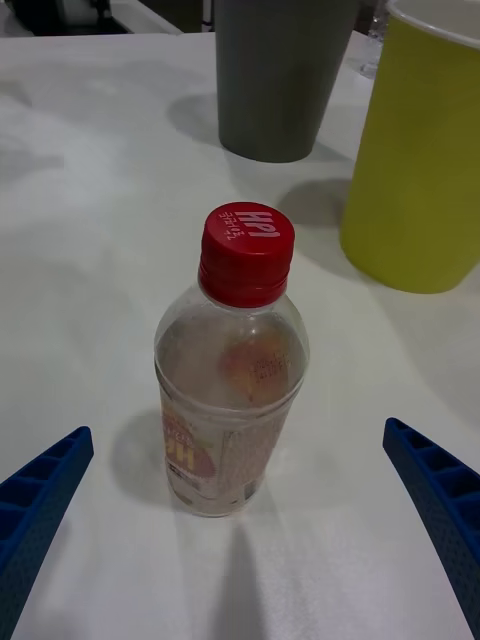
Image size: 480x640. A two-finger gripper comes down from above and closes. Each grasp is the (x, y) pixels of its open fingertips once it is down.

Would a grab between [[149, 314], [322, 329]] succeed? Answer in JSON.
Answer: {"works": true}

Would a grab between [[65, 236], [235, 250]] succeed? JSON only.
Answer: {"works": false, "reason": "slips"}

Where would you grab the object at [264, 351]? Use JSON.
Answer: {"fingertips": [[140, 306], [332, 313]]}

